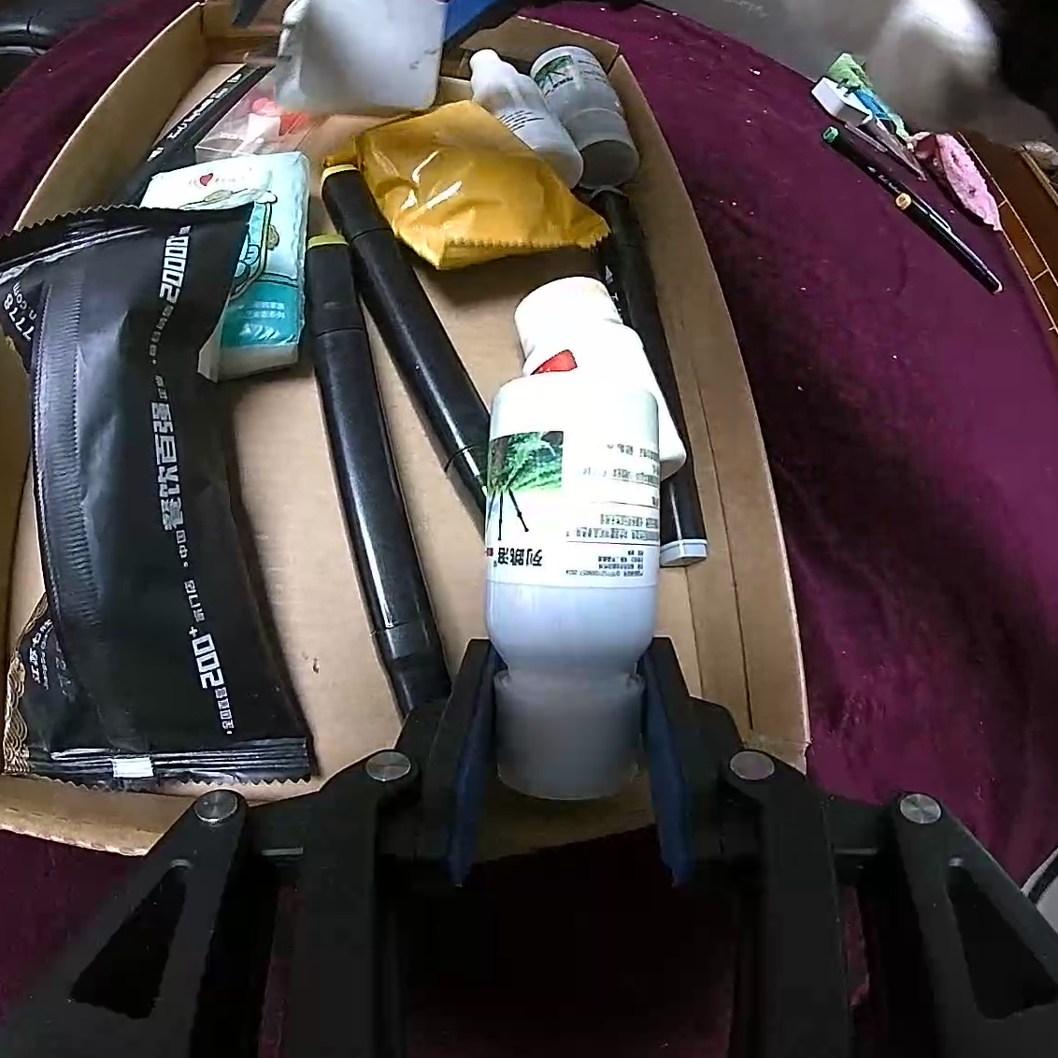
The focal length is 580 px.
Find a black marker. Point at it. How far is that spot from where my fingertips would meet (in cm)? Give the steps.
Where the fingertips would meet: at (559, 664), depth ≈ 13.1 cm
Black marker: at (384, 553), depth ≈ 12.3 cm
Forward = object depth − fingertip depth = 12.3 − 13.1 = -0.8 cm
Right of the fingertips ≈ -3.9 cm
Down from the fingertips ≈ -2.6 cm
Straight-line distance = √(forward² + right² + down²) = √((-0.8)² + (-3.9)² + (-2.6)²) = 4.8 cm
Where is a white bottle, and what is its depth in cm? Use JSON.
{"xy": [499, 85], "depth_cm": 18.3}
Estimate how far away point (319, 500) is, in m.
0.134
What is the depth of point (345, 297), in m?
0.136
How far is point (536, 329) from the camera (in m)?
0.141
